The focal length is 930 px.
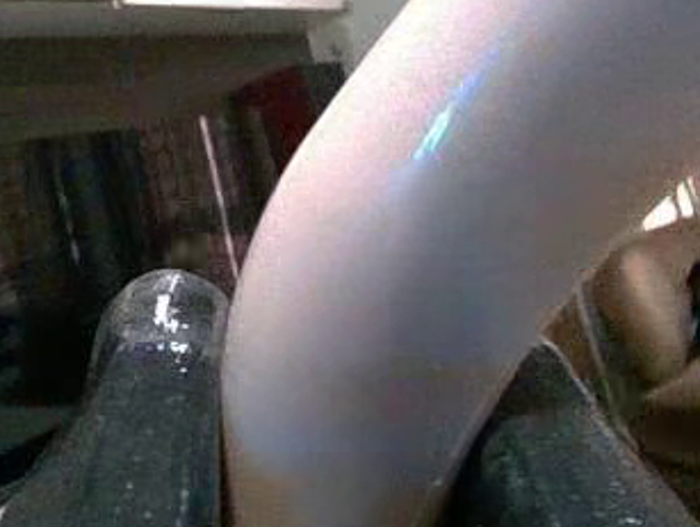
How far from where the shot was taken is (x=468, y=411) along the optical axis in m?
0.07

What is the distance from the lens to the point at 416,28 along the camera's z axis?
6.5 centimetres

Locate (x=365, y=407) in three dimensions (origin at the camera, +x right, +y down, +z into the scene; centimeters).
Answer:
(0.1, 1.0, 6.4)

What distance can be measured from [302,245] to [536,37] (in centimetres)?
2.1

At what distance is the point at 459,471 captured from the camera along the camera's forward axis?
0.07 m

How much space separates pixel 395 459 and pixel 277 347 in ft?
0.04

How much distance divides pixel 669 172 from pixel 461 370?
20 mm

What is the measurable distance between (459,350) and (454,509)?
0.01 metres

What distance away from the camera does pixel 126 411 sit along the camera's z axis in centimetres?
6.6

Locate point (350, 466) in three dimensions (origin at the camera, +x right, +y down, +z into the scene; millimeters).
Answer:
(0, 14, 65)

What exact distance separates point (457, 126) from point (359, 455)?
24mm

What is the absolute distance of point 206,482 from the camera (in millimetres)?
63

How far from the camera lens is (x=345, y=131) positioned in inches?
2.56

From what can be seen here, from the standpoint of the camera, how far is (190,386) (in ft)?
0.23

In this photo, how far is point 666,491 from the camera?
67 mm

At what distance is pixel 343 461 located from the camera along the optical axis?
0.07 meters

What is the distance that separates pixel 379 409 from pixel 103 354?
0.089 ft

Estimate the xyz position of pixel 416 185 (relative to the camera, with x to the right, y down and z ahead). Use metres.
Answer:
(0.004, -0.005, 0.061)
